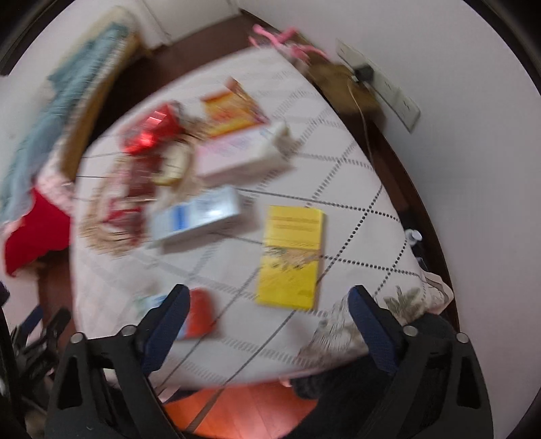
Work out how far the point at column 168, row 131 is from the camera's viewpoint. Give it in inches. 10.3
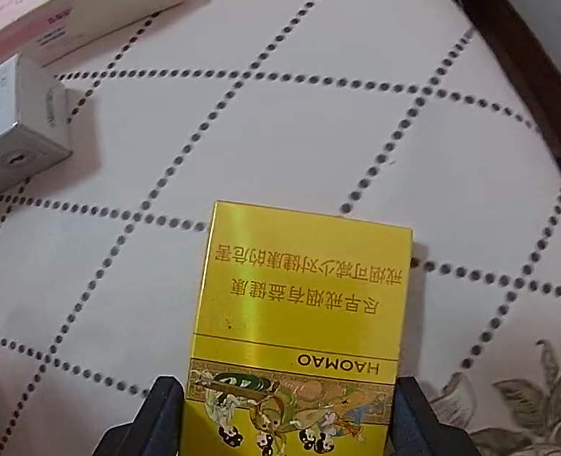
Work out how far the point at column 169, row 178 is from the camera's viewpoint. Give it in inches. 5.8
